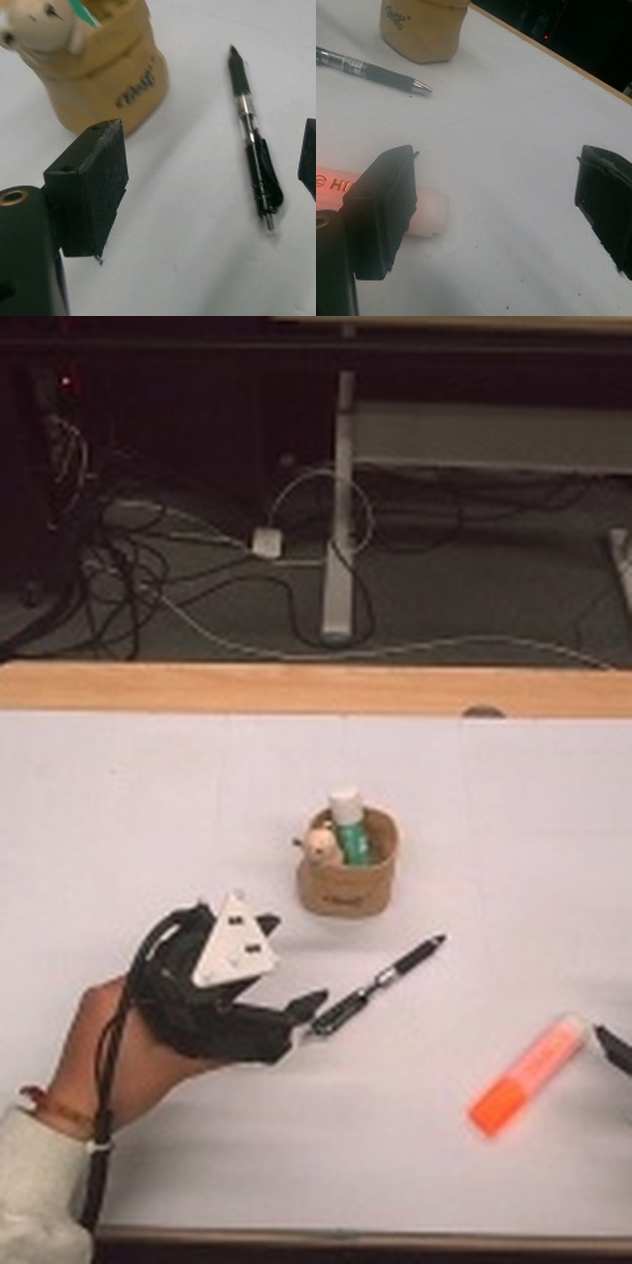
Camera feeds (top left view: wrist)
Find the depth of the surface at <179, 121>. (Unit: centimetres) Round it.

~20 cm

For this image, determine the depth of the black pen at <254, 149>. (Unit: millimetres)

~168 mm

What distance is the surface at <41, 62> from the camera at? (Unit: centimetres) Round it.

~15 cm

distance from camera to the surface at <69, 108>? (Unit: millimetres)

~185 mm

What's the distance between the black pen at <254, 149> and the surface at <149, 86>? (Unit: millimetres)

~80 mm

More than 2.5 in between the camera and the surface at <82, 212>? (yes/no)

yes

